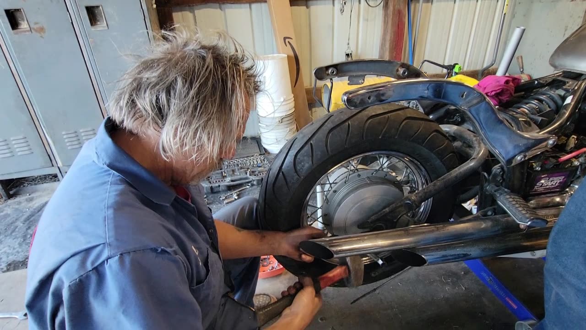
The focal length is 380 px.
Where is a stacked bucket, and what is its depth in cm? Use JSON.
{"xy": [274, 103], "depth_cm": 196.9}
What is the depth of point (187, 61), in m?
0.76
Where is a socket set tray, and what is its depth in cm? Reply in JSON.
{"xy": [237, 173], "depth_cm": 193.0}
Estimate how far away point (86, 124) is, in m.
1.86
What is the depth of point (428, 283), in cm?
129.1
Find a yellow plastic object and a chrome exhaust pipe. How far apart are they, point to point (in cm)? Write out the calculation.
Yellow plastic object: at (345, 87), depth: about 192.0 cm
Chrome exhaust pipe: at (417, 236), depth: about 93.9 cm
Difference in the image plane: about 56.5 cm
Depth difference = 192.0 - 93.9 = 98.1 cm
Distance = sqrt(difference in the image plane^2 + depth difference^2) = sqrt(56.5^2 + 98.1^2) = 113.2 cm
